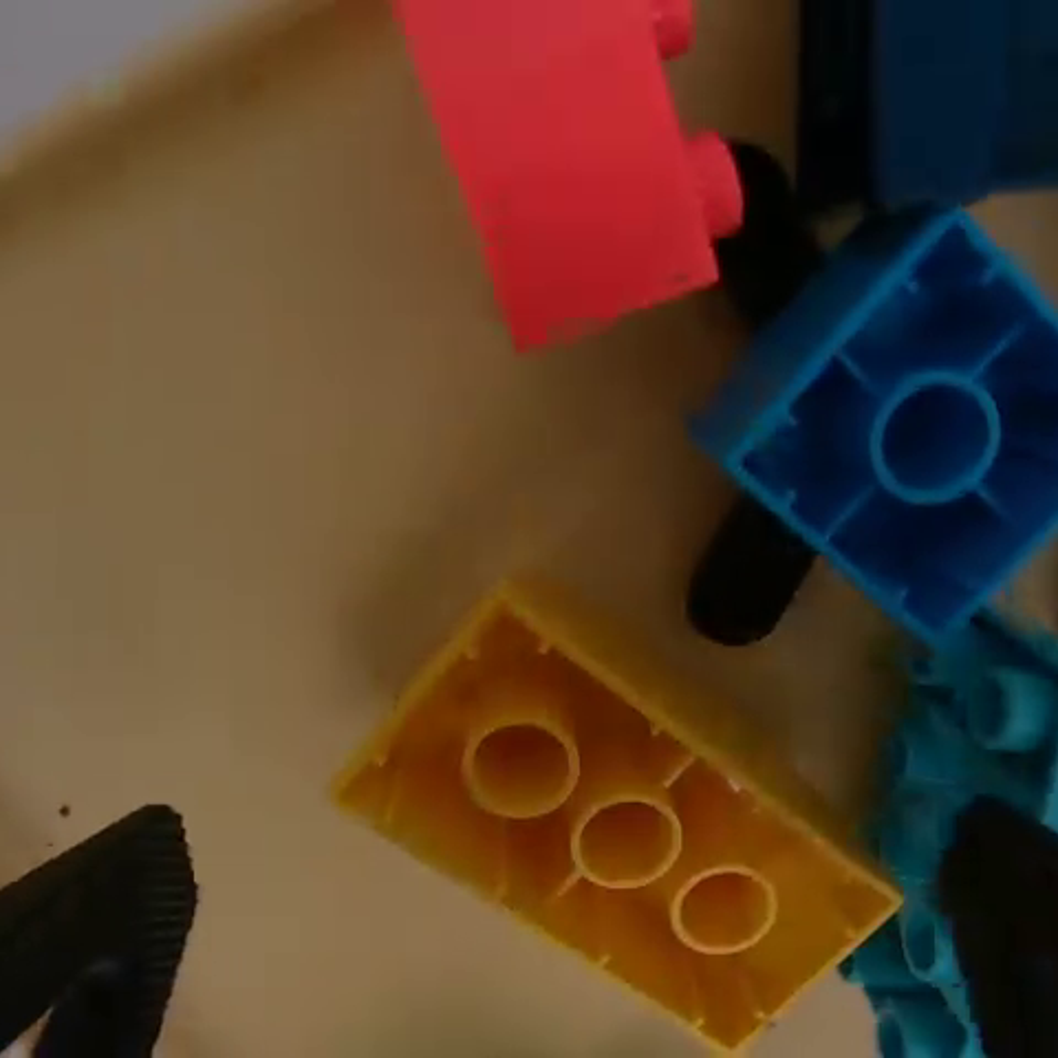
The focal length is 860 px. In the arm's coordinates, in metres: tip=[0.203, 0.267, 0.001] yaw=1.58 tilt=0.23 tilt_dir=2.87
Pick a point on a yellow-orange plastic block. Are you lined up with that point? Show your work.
Yellow-orange plastic block: at (631, 838)
Spot straight below the gripper: (563, 793)
Offset right in the picture: about 0.009 m
Offset up in the picture: about -0.009 m
Picture right, in the arm's axes = (cos(yaw), sin(yaw)) = (cos(1.58), sin(1.58)) = (-0.009, 1.000)
Picture up, in the arm's axes = (-sin(yaw), cos(yaw)) = (-1.000, -0.009)
Move = offset right * picture right + offset up * picture up = 0.009 * (-0.009, 1.000) + (-0.009) * (-1.000, -0.009) = (0.009, 0.009) m
Goal = tip + move = (0.203, 0.267) + (0.009, 0.009) = (0.212, 0.276) m
Length of the move = sqrt(0.009^2 + 0.009^2) = 0.013 m
Lined up (within 0.02 m)? 0.013 < 0.02, so yes
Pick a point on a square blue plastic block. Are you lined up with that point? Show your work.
Square blue plastic block: at (935, 439)
Spot straight below the gripper: (563, 793)
Offset right in the picture: about 0.040 m
Offset up in the picture: about 0.044 m
Picture right, in the arm's axes = (cos(yaw), sin(yaw)) = (cos(1.58), sin(1.58)) = (-0.009, 1.000)
Picture up, in the arm's axes = (-sin(yaw), cos(yaw)) = (-1.000, -0.009)
Move = offset right * picture right + offset up * picture up = 0.040 * (-0.009, 1.000) + 0.044 * (-1.000, -0.009) = (-0.044, 0.040) m
Goal = tip + move = (0.203, 0.267) + (-0.044, 0.040) = (0.159, 0.307) m
Length of the move = sqrt((-0.044)^2 + 0.040^2) = 0.059 m
Lined up (within 0.02 m)? 0.059 >= 0.02, so no
